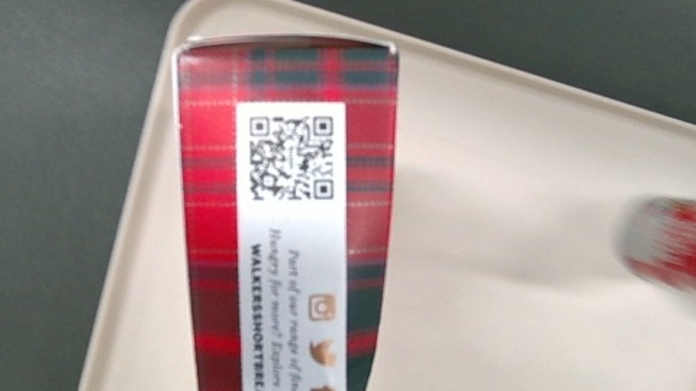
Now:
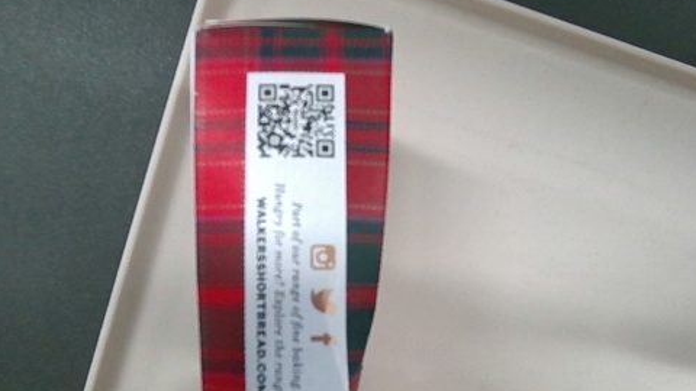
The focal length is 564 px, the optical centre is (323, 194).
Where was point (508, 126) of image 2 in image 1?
hidden
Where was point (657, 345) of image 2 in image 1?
[494, 262]
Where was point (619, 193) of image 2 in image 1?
[466, 156]
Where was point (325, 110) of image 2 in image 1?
moved
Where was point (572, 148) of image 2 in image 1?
[431, 126]
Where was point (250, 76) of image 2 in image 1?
moved
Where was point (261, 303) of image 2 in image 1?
moved
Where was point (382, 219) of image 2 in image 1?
moved
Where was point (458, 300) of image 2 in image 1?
hidden
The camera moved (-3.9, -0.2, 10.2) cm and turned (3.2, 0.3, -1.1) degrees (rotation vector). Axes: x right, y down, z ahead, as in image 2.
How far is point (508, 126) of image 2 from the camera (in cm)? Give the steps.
In image 1: hidden, so can't triangulate
Depth ≈ 22.5 cm
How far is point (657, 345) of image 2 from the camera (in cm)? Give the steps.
In image 1: (494, 262)
Lens distortion: small
Without the rotation = (494, 262) rotated by (-3.2, -0.3, 1.1) degrees = (491, 297)
Disparity in x = 491 − 657 = -166 px
Pixels from centre = 491 − 323 = 168 px
Depth = (focal length × move right − pixels from centre × move ahead) / disparity = (564 × (-3.9) − 168 × 10.2) / (-166) = (-2199.6 − 1713.6) / (-166) = -3913.2 / (-166) = 23.6 cm
